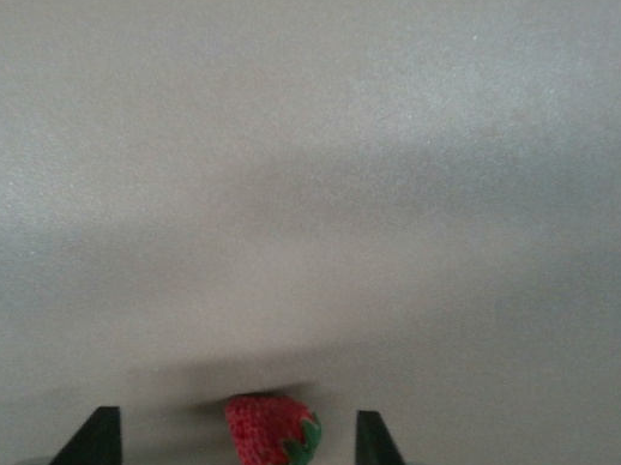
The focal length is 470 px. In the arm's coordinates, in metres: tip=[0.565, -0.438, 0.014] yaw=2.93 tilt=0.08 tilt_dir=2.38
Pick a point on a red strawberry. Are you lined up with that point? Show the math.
Red strawberry: at (276, 429)
Spot straight below the gripper: (238, 442)
Error right in the picture ≈ 0.014 m
Error up in the picture ≈ 0.006 m
Picture right, in the arm's axes = (cos(yaw), sin(yaw)) = (cos(2.93), sin(2.93)) = (-0.978, 0.210)
Picture up, in the arm's axes = (-sin(yaw), cos(yaw)) = (-0.210, -0.978)
Move = error right · picture right + error up · picture up = 0.014 · (-0.978, 0.210) + 0.006 · (-0.210, -0.978) = (-0.015, -0.003) m
New position = tip + move = (0.565, -0.438) + (-0.015, -0.003) = (0.550, -0.441) m
Distance to move = √((-0.015)² + (-0.003)²) = 0.015 m
Lined up (within 0.02 m)? 0.015 < 0.02, so yes
